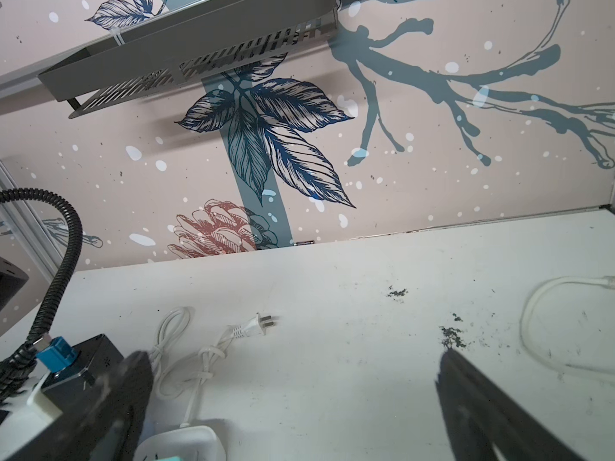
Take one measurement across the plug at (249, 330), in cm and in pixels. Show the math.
True size ≈ 5.6 cm
Edges: (237, 338), (271, 317)
Size in the image = √((271 - 237)² + (338 - 317)²) = 40 px
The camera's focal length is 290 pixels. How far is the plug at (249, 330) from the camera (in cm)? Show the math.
Depth = focal length × true size / size in the image = 290 × 5.6 / 40 = 40.6 cm
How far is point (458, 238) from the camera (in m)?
0.486
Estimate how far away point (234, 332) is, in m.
0.435
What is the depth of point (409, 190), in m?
0.541
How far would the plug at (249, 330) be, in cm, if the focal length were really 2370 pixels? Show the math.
Depth = focal length × true size / size in the image = 2370 × 5.6 / 40 = 331.8 cm
